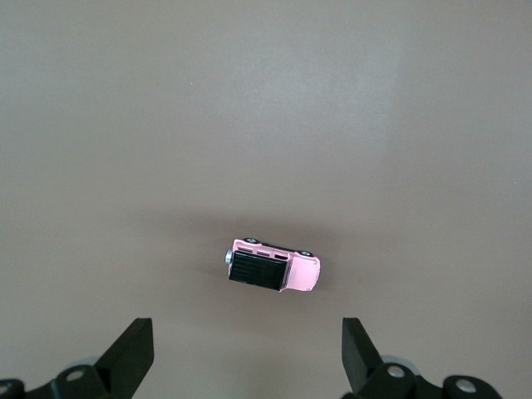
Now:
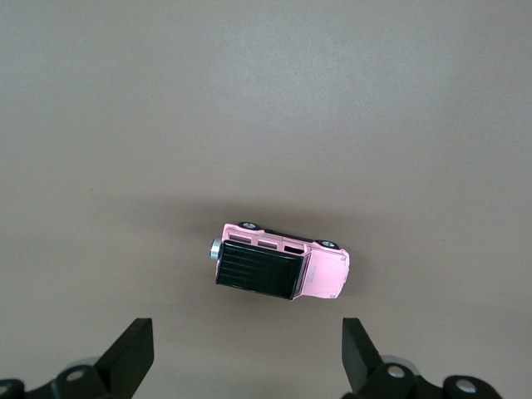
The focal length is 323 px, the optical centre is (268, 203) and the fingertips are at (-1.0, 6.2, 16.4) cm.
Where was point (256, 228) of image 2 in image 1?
[256, 242]
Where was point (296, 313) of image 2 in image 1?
[283, 301]
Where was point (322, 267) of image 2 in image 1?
[300, 269]
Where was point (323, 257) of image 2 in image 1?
[301, 262]
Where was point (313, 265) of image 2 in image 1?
[294, 268]
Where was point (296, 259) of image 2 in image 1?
[282, 263]
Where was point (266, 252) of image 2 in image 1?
[262, 258]
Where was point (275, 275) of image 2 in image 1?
[269, 274]
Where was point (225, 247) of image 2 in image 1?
[235, 255]
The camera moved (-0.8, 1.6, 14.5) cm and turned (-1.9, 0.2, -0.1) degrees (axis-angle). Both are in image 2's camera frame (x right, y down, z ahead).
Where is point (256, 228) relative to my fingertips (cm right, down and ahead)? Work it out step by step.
Same point in image 1: (256, 242)
Lens distortion: small
Corrected for the turn = (256, 242) rotated by (1.9, -0.2, 0.1) degrees = (255, 231)
Disparity in y = 231 − 228 = 3 px, too small to triangulate
Depth by eye ≈ 31.0 cm
Right of the camera = (x − centre x) × depth ÷ focal length = (256 − 268) × 31.0 ÷ 323 = -1.2 cm
Down from the camera = (y − centre y) × depth ÷ focal length = (228 − 203) × 31.0 ÷ 323 = 2.4 cm
Offset = (right, down, depth) − fingertips = (-1.2, 2.4, 31.0) − (-1.0, 6.2, 16.4) = (-0.2, -3.8, 14.6) cm
Between the fingers? no
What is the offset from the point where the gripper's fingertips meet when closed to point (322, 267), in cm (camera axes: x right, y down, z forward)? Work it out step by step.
Same point in image 1: (300, 269)
Lens distortion: small, but the point shifts too little to triangulate reliably
Depth by eye ≈ 29.4 cm
Right of the camera = (x − centre x) × depth ÷ focal length = (322 − 268) × 29.4 ÷ 323 = 4.9 cm
Down from the camera = (y − centre y) × depth ÷ focal length = (267 − 203) × 29.4 ÷ 323 = 5.8 cm
Offset = (right, down, depth) − fingertips = (4.9, 5.8, 29.4) − (-1.0, 6.2, 16.4) = (5.9, -0.4, 13.0) cm
Between the fingers? no
